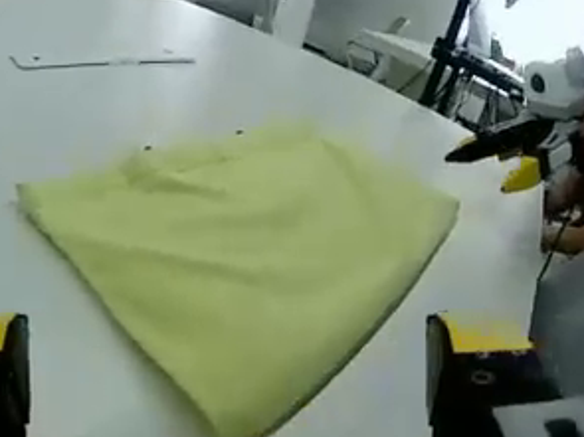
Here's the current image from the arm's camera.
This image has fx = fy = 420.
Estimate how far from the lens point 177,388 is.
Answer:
177 millimetres
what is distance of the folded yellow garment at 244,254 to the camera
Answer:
271 millimetres
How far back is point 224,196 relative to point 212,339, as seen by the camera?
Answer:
109 millimetres
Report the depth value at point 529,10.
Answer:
3436 millimetres
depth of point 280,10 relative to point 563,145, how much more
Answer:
3652 millimetres
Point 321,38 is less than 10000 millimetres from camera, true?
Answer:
yes
